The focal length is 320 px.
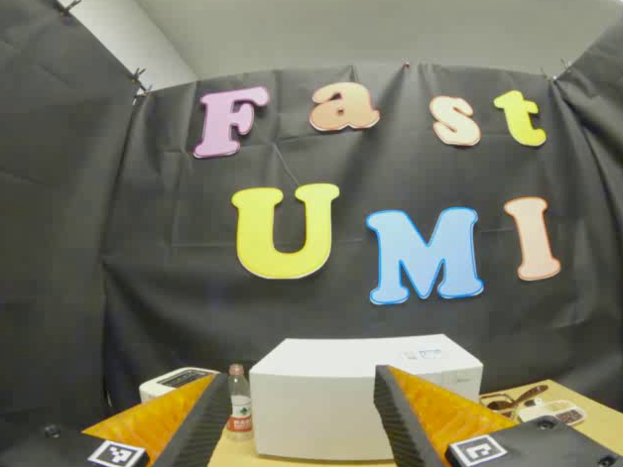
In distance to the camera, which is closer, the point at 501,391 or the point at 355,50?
the point at 501,391

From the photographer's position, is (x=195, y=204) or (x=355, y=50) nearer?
(x=195, y=204)

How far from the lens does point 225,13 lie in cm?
196.2

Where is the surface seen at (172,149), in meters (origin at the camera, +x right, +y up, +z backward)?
(-0.554, 0.382, -1.139)

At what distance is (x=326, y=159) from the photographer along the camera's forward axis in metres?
1.065

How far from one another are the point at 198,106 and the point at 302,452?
1.440 m

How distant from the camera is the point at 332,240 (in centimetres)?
97.1

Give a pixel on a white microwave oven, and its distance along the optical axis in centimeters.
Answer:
(347, 398), 49.6 centimeters

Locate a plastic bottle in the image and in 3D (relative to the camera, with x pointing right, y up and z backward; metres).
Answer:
[240, 403], at (-0.161, -0.452, -0.632)

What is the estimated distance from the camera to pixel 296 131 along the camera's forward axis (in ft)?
3.680

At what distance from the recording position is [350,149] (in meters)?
1.067

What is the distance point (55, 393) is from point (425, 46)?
3301 mm

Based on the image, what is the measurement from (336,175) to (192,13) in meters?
2.344

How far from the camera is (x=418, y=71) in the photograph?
3.829ft

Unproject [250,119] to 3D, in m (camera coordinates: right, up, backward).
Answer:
(-0.239, 0.514, -1.167)

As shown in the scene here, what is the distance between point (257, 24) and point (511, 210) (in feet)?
8.191

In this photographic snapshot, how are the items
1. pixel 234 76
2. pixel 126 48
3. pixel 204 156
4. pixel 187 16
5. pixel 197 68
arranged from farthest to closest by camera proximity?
pixel 197 68, pixel 187 16, pixel 126 48, pixel 234 76, pixel 204 156

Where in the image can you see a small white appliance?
(174, 383)

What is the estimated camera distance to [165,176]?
1099 mm

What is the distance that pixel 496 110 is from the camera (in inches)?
42.03
